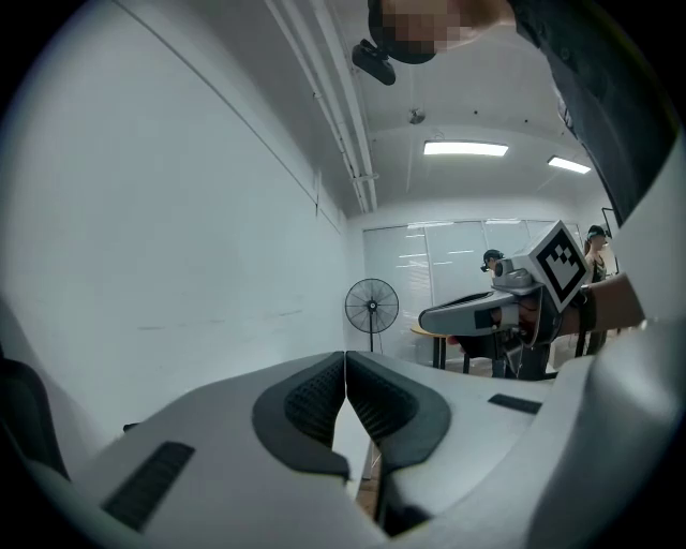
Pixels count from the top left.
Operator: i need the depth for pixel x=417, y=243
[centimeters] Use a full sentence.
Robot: Looking through the camera, pixel x=417, y=243 is about 284.3 centimeters away.
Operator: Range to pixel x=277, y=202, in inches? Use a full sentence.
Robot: Pixel x=277, y=202 is at a depth of 42.7 inches.
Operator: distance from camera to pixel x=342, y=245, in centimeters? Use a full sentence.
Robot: Seen from the camera, pixel x=342, y=245 lies at a depth of 260.5 centimeters.
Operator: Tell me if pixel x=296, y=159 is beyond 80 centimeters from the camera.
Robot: yes
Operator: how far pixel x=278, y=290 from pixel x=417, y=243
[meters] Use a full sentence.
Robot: The actual distance between pixel x=278, y=290 and pixel x=417, y=243 is close to 2.624 meters.
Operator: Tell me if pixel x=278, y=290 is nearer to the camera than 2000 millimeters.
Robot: yes
